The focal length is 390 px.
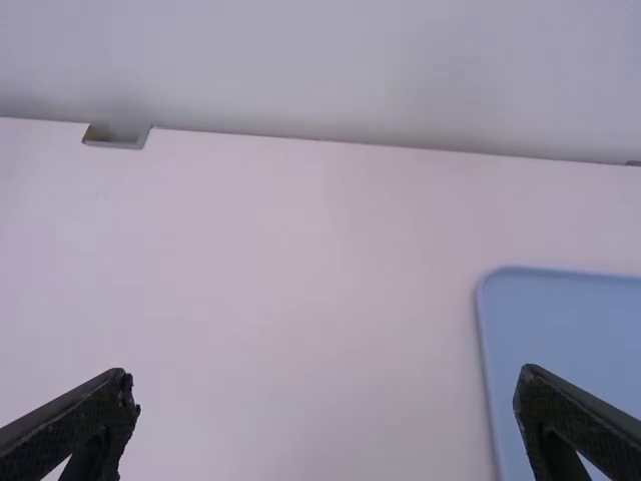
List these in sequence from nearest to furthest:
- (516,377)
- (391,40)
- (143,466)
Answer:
1. (143,466)
2. (516,377)
3. (391,40)

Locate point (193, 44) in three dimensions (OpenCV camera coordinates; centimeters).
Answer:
(-11.7, -18.4, 35.7)

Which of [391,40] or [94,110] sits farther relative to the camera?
[94,110]

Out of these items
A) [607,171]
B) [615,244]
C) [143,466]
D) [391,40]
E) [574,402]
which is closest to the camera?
[574,402]

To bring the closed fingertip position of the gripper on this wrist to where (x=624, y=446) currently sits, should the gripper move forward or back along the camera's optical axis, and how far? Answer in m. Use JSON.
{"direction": "back", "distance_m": 0.034}

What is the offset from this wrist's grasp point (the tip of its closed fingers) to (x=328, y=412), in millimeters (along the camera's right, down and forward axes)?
(4, 87, 191)

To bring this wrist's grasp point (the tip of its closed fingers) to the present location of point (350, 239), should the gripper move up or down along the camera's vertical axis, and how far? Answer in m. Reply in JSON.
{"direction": "up", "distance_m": 0.040}

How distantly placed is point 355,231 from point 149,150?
22.8 centimetres

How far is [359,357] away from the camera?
1.007 ft

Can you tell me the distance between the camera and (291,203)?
378 millimetres

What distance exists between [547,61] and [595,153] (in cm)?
15.1

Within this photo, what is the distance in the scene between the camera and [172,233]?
1.165 feet

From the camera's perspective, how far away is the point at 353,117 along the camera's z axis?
420 mm

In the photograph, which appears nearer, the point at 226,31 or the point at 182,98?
the point at 226,31

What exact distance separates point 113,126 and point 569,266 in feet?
1.615

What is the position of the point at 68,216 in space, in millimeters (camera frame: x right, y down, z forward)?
(-234, -26, 359)

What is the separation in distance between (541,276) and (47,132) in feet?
1.672

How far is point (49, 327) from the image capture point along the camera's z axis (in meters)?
0.308

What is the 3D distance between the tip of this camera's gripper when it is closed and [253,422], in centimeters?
21.3

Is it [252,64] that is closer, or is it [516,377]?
[516,377]

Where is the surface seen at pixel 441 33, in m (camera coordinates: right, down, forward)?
(0.103, -0.182, 0.335)

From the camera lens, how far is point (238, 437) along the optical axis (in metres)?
0.275

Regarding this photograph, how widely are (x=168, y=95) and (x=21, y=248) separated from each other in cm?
20.1

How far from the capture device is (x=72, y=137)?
1.340 feet

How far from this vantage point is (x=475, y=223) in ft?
1.233

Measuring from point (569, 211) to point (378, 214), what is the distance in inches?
7.61

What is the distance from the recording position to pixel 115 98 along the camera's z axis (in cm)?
41.6
